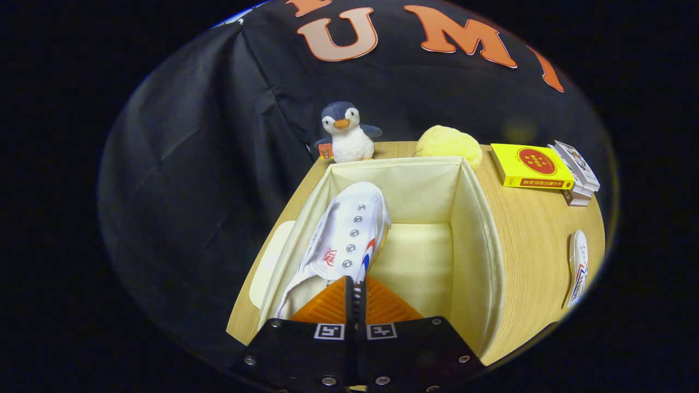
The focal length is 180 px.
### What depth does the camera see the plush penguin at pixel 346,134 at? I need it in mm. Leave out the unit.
433

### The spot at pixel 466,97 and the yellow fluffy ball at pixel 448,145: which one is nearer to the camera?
yellow fluffy ball at pixel 448,145

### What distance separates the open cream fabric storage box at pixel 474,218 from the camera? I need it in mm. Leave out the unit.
157

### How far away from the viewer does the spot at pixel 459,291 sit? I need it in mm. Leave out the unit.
177

